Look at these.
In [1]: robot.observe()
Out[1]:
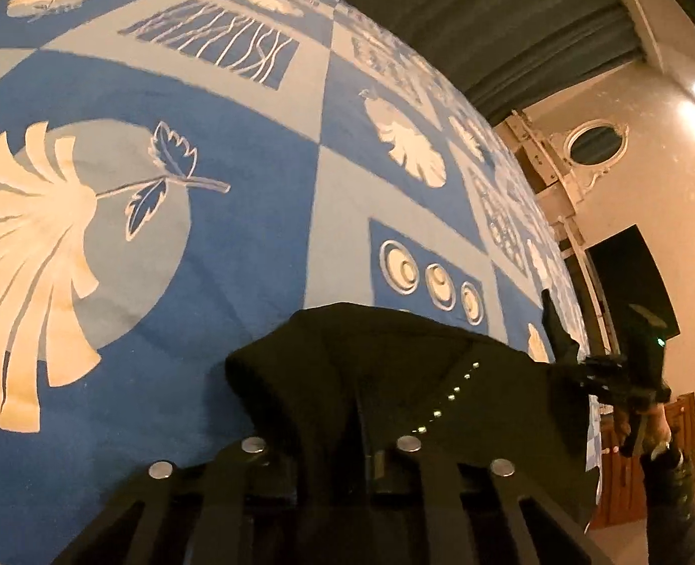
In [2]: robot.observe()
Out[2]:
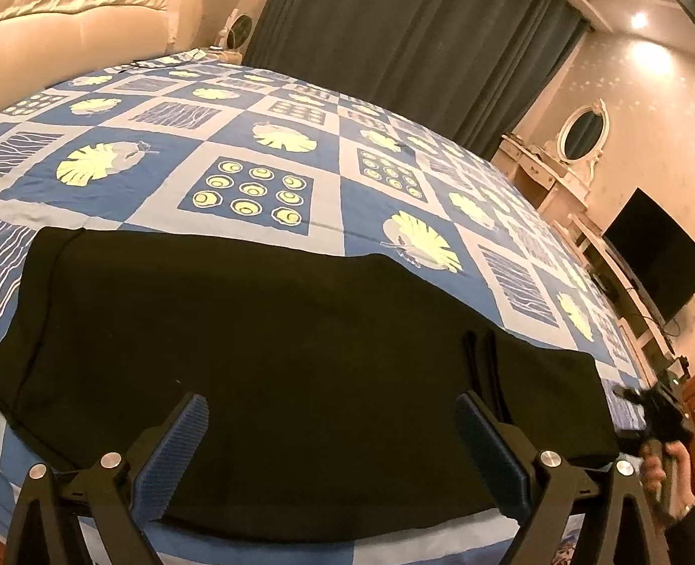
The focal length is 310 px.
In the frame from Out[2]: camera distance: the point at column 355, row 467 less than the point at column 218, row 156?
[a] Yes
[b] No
[a] Yes

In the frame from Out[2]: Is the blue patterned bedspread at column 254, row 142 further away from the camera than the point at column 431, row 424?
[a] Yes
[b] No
[a] Yes

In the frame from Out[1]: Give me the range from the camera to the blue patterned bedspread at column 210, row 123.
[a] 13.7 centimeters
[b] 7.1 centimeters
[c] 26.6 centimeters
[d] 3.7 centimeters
[a] 13.7 centimeters

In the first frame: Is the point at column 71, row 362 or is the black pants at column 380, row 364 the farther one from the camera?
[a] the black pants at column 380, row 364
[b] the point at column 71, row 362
[a] the black pants at column 380, row 364

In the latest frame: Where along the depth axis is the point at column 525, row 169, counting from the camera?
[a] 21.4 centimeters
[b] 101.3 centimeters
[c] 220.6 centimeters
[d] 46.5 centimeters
[c] 220.6 centimeters

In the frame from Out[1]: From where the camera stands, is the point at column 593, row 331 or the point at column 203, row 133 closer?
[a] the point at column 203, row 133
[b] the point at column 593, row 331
[a] the point at column 203, row 133

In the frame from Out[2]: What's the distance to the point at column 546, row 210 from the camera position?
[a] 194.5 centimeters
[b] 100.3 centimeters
[a] 194.5 centimeters

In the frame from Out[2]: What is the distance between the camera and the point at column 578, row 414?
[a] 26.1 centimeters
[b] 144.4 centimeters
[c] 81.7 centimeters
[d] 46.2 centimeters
[a] 26.1 centimeters

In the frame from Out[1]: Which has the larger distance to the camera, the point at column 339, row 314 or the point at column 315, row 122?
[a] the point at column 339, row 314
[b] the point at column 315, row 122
[b] the point at column 315, row 122

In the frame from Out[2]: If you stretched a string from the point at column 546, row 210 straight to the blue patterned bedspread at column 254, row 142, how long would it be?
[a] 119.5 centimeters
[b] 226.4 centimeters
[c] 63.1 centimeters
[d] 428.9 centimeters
[b] 226.4 centimeters

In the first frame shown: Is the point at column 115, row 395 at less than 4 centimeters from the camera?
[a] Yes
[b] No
[b] No

